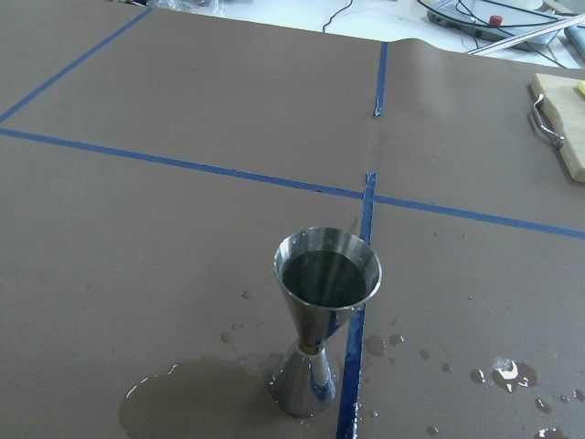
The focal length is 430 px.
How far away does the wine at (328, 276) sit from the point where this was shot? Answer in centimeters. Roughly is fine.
21

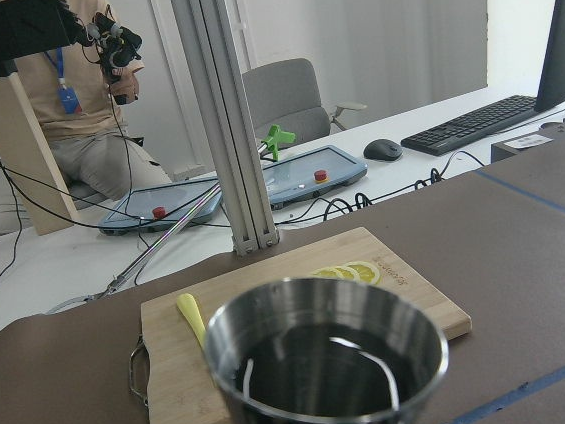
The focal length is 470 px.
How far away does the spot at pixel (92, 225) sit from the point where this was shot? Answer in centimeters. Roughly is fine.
119

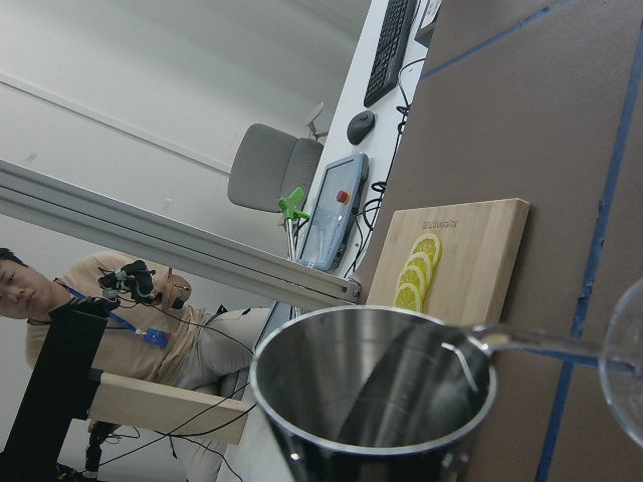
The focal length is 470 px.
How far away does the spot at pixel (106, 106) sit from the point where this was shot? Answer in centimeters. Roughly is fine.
239

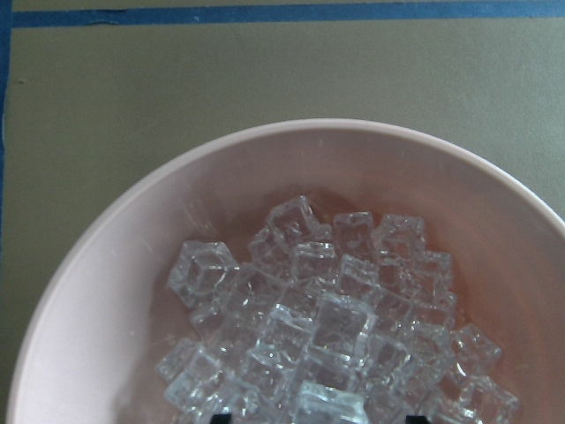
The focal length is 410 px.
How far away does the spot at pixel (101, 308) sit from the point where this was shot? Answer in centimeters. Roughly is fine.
16

